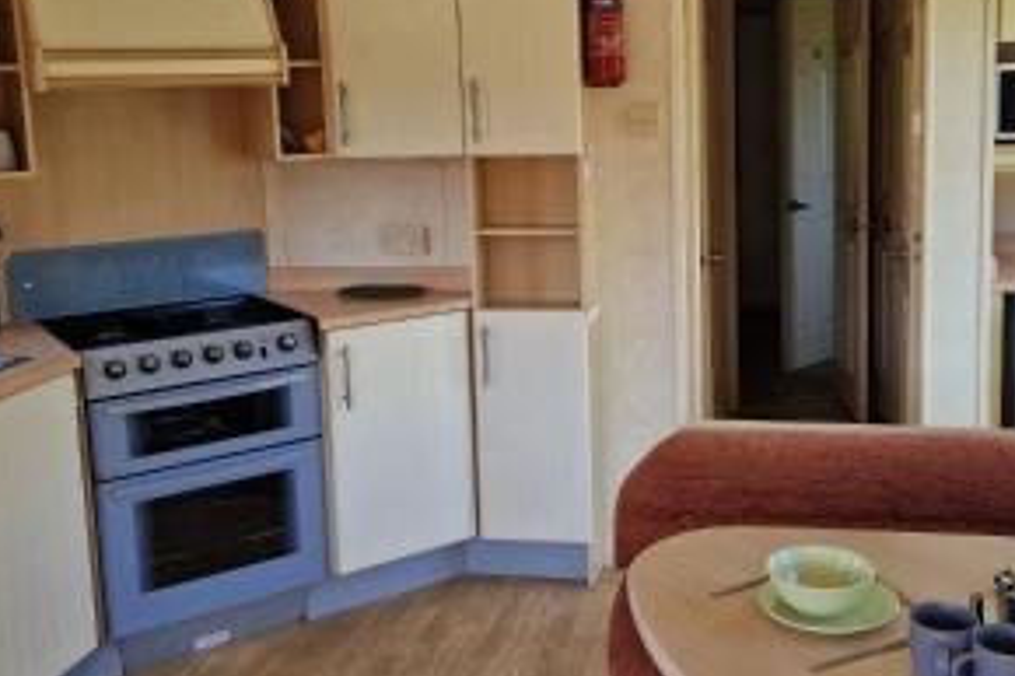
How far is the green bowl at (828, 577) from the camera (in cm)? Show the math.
Endpoints: (767, 581), (878, 581)
True size ≈ 17.0 cm
Size in the image = 878 − 767 = 111 px
Focal length ≈ 1060 px
Depth = focal length × true size / size in the image = 1060 × 17.0 / 111 = 162.3 cm
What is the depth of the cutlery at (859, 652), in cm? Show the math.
Endpoints: (810, 669), (907, 640)
True size ≈ 13.8 cm
Size in the image = √((907 − 810)² + (669 − 640)²) = 101 px
Depth = focal length × true size / size in the image = 1060 × 13.8 / 101 = 144.8 cm
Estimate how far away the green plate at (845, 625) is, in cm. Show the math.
Endpoints: (760, 611), (902, 608)
True size ≈ 20.7 cm
Size in the image = √((902 − 760)² + (611 − 608)²) = 142 px
Depth = focal length × true size / size in the image = 1060 × 20.7 / 142 = 154.5 cm
